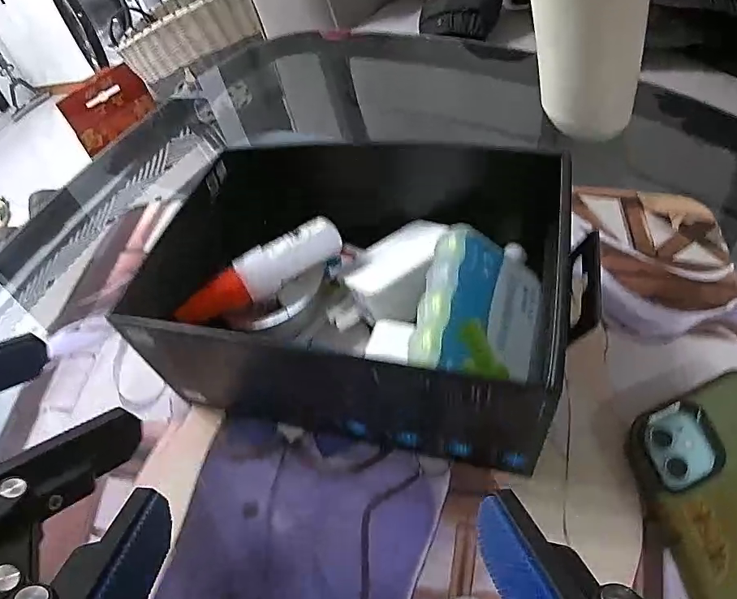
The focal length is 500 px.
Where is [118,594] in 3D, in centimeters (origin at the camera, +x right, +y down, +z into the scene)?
(-4.4, 5.1, 6.9)

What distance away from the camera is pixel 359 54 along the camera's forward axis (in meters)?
0.523

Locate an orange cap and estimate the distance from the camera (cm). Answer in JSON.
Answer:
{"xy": [216, 295], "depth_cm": 22.1}

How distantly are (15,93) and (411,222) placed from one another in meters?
3.069

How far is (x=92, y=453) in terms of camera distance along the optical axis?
12.3 centimetres

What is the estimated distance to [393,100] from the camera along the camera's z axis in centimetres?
43.2

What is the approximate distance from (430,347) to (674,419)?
113 mm

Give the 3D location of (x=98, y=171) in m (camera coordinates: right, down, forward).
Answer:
(-0.276, -0.143, 0.457)

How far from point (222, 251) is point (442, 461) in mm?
151

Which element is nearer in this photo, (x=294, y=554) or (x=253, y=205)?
(x=294, y=554)

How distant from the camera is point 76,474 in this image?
0.111 meters

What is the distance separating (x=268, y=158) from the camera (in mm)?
255

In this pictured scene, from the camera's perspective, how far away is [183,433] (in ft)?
0.746

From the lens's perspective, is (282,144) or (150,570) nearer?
(150,570)

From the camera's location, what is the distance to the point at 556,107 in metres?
0.324

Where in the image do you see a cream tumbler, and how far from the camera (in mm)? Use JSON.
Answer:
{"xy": [589, 44], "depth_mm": 264}

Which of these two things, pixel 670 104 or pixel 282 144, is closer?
pixel 282 144

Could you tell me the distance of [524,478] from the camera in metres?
0.186

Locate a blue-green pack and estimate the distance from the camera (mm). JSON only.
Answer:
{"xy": [471, 303], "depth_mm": 187}

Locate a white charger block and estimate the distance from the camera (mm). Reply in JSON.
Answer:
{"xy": [394, 271], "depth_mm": 216}

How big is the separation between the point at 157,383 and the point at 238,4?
3.322 ft

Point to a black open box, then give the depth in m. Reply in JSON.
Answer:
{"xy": [342, 389], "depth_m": 0.172}
